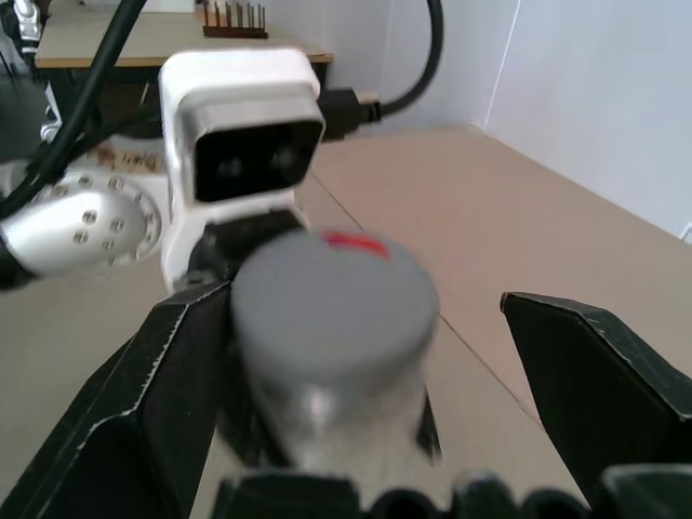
### In this picture, how far from the camera is the lid at pixel column 334, row 297? Tell me briefly.
9.1 cm, roughly.

### camera to the spot at pixel column 292, row 441 distance pls
Tell me briefly.
Estimated at 9.3 cm.

### Identify whichever of the spot at pixel column 332, row 237 and the spot at pixel column 209, row 317 lies farther from the camera. Answer in a sentence.
The spot at pixel column 332, row 237, it's more distant.

### Give me the range from the camera to the spot at pixel column 72, row 264. Answer in a sentence.
It's roughly 20.6 cm from the lens.

### How far does the spot at pixel column 105, row 237 lie from the point of view of this shot? Answer in a sentence.
It's 20.2 cm away.

